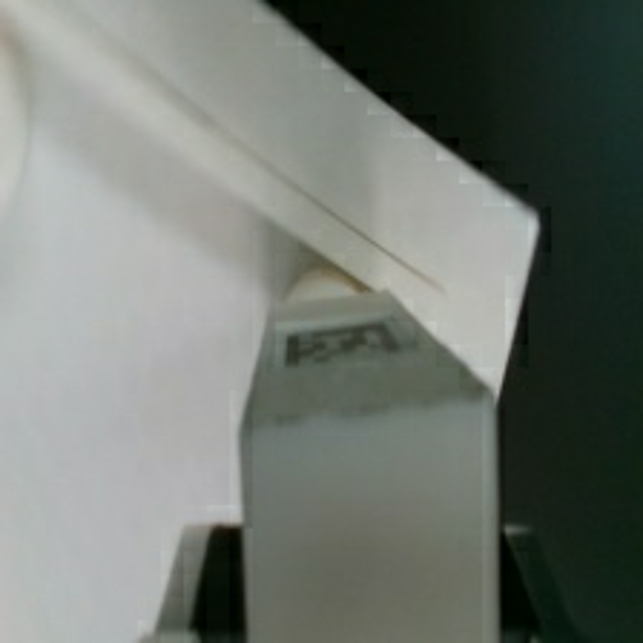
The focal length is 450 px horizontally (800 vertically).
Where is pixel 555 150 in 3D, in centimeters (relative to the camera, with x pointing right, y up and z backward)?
(7.7, 3.1, -15.3)

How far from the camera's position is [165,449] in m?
0.15

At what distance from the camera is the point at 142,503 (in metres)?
0.15

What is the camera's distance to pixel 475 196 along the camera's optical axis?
12.4 centimetres

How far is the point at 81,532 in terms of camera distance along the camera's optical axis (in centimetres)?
14.8

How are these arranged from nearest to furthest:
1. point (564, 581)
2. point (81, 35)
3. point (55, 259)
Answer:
point (81, 35) → point (55, 259) → point (564, 581)

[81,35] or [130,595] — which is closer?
[81,35]

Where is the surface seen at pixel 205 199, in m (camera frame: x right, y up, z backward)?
(-0.038, 0.021, -0.142)

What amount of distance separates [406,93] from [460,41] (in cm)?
2.0

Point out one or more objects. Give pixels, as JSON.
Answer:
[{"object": "leg", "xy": [360, 460]}]

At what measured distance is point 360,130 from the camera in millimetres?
120

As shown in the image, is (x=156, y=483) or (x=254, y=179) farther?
(x=156, y=483)

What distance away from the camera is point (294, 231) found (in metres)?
0.12

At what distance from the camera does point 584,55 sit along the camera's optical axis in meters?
0.15

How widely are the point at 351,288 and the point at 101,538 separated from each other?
9.5 centimetres

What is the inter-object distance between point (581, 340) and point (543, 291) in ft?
0.06

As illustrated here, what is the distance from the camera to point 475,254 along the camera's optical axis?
0.411ft

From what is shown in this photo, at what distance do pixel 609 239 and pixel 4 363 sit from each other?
0.20 metres
